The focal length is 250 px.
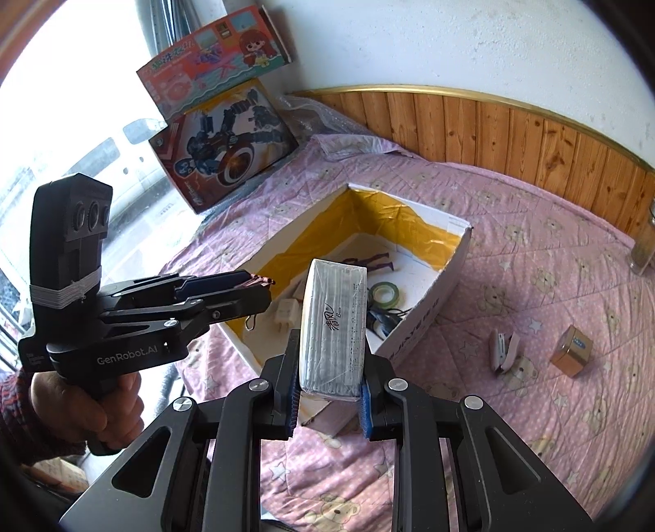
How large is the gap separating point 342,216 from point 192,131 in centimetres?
62.3

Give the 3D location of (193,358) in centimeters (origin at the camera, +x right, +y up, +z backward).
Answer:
(-23.0, -15.3, -38.5)

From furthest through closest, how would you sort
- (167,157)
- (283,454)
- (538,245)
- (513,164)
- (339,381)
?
(167,157)
(513,164)
(538,245)
(283,454)
(339,381)

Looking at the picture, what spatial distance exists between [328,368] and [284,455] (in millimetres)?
271

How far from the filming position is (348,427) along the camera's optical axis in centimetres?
27.2

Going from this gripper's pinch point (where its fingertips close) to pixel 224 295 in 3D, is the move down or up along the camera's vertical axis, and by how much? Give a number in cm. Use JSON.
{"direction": "up", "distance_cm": 2.2}

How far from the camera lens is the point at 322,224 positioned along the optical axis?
0.424 m

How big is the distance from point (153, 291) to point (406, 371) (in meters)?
0.301

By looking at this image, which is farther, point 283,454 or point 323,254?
point 323,254

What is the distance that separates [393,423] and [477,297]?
35.3 cm

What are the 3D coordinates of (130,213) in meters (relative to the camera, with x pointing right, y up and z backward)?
(-3.256, 0.983, -3.252)

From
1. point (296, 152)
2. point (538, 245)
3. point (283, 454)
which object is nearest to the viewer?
point (283, 454)

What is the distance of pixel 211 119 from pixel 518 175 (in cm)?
94.1

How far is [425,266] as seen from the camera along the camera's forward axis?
1.345 feet

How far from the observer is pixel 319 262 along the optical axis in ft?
0.338

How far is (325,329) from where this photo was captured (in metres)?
0.091

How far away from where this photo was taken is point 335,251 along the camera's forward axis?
0.470 meters

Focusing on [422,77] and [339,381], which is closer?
[339,381]

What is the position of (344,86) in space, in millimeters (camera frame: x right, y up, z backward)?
(69, 617, -675)

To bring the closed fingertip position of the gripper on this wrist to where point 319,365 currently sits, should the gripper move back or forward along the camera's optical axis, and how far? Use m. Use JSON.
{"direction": "back", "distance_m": 0.045}

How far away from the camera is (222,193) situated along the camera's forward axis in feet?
2.521

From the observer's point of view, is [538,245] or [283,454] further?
[538,245]

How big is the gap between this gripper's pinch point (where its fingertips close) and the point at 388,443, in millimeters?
220

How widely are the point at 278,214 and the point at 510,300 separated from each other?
0.554 meters

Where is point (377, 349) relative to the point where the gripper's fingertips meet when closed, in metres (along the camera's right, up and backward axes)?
(0.045, -0.031, -0.078)

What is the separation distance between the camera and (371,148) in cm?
73.3

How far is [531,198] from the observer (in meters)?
0.455
